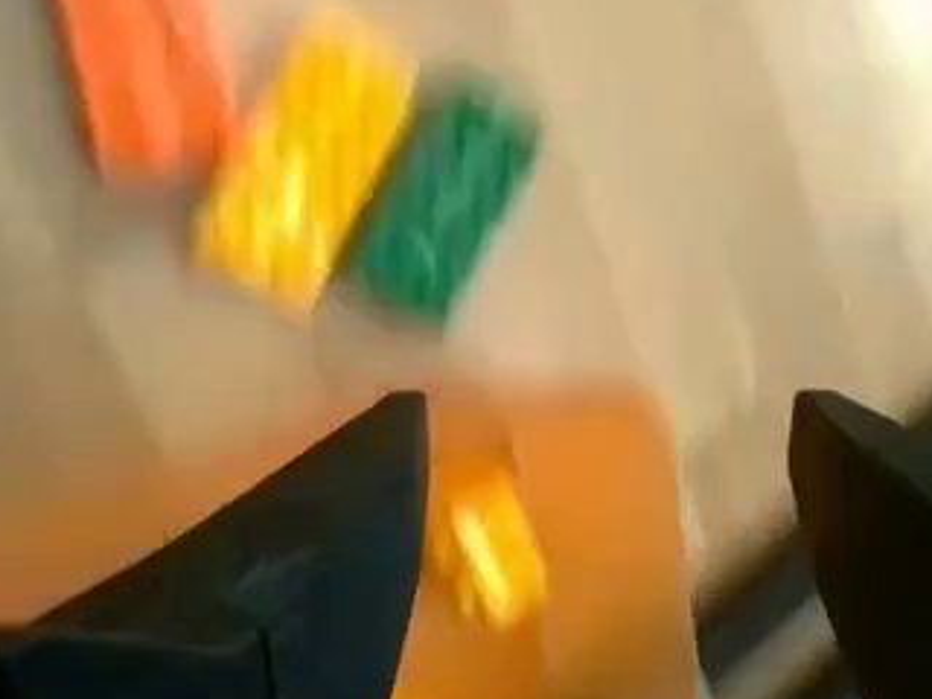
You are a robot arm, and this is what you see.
Does the hand's line of travel pass the orange bin seen at (x=581, y=455) at a distance of 4 centimeters or less?
[A] No
[B] Yes
Answer: A
From the fingertips, how far forward (along the gripper axis) is the orange bin seen at (x=581, y=455)?
[A] 7.7 centimeters
[B] 13.0 centimeters
[C] 22.1 centimeters
Answer: B
